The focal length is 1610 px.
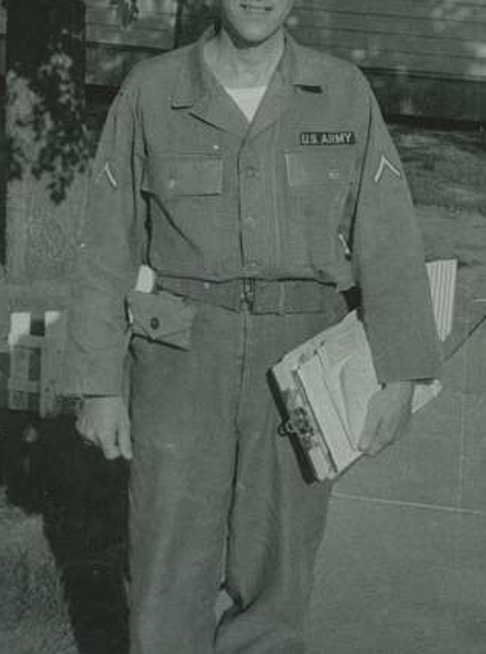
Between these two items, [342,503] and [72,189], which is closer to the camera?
[342,503]

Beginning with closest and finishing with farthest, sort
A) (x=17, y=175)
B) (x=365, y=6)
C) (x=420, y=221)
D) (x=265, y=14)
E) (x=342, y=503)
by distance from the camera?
(x=265, y=14) → (x=342, y=503) → (x=17, y=175) → (x=420, y=221) → (x=365, y=6)

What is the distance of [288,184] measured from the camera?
11.1ft

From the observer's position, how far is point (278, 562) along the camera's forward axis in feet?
11.5

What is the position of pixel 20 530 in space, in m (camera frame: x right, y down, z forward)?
(-0.75, 0.69, 5.46)

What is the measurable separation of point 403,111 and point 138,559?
15.0m

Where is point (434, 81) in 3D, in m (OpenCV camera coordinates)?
(2.13, -2.73, 17.87)

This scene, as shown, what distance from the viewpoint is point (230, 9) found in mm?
3337

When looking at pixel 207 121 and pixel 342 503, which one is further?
pixel 342 503

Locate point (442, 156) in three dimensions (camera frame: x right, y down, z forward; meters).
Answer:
(1.92, -1.64, 15.46)

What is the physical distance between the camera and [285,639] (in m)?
3.55

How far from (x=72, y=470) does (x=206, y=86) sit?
286 centimetres

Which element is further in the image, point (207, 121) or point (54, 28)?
point (54, 28)

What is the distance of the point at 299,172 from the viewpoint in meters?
3.39

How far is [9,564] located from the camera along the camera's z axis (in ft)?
16.8

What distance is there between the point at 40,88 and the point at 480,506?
4054mm

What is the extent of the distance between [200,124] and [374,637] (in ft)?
5.91

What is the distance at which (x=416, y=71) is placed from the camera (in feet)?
59.0

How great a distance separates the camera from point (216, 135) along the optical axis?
3379mm

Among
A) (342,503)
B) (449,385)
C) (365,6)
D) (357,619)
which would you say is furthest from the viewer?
(365,6)

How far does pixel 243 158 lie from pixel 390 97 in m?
14.9

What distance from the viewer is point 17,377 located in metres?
6.09

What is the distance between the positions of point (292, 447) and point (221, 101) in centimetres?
75
